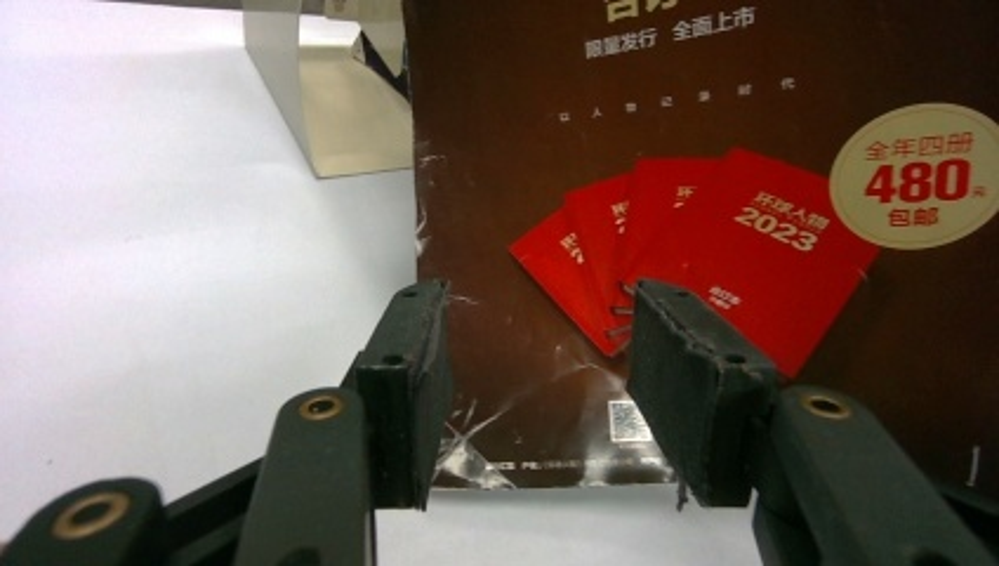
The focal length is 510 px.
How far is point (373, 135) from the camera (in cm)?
31.6
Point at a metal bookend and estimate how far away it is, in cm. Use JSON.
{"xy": [347, 114], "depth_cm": 32.2}
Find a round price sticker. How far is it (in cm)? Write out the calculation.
Location: (913, 180)
Opposite edges: (914, 107), (914, 248)
Apparent span = 248 − 107 = 141 px
Real span ≈ 4.7 cm
Distance = focal length × real span ÷ apparent span = 510 × 4.7 ÷ 141 = 17.0 cm
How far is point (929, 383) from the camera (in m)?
0.17
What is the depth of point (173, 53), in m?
0.31
